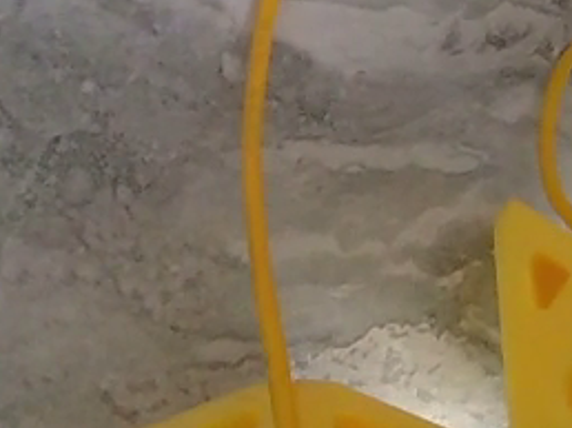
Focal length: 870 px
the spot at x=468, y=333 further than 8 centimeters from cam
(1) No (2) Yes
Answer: (2)
